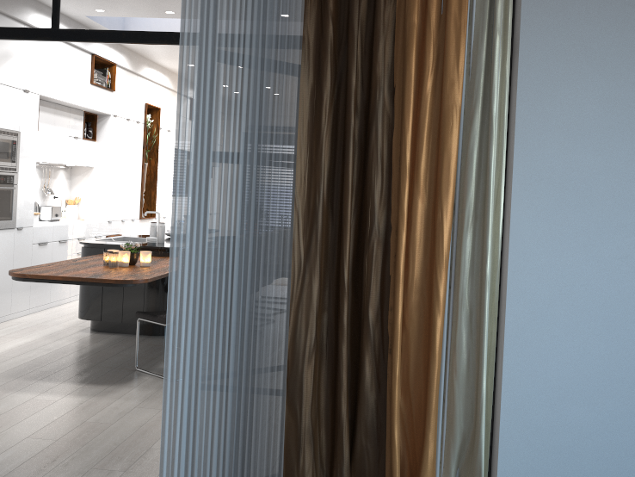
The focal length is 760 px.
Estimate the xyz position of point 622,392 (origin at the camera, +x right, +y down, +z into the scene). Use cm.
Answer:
(121, 61, 301)

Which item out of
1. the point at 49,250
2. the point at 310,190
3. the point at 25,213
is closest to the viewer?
the point at 310,190

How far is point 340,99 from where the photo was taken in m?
2.99

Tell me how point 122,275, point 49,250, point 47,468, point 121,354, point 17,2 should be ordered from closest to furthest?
1. point 17,2
2. point 47,468
3. point 122,275
4. point 121,354
5. point 49,250

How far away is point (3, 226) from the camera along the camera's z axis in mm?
7767

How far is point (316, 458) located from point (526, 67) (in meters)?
1.74

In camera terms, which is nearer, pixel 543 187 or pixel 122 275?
pixel 543 187

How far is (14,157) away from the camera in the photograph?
7.86 meters

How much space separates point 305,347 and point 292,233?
464 millimetres

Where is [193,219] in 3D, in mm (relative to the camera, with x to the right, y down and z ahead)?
(-513, -81, 3167)

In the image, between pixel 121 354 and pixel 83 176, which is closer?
pixel 121 354

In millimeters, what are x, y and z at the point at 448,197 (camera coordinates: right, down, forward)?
(507, -158, 2932)

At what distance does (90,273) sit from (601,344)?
12.8 ft

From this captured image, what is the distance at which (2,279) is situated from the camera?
7836mm

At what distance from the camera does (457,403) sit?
3.01 m

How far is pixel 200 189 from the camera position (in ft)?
10.4

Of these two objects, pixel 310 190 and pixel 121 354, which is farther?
pixel 121 354

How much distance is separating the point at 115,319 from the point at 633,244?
5529mm

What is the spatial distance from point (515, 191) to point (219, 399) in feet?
4.82

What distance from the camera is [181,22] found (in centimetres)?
312

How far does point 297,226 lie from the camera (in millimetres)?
2942

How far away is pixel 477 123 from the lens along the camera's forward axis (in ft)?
9.66

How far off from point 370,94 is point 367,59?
0.15 m
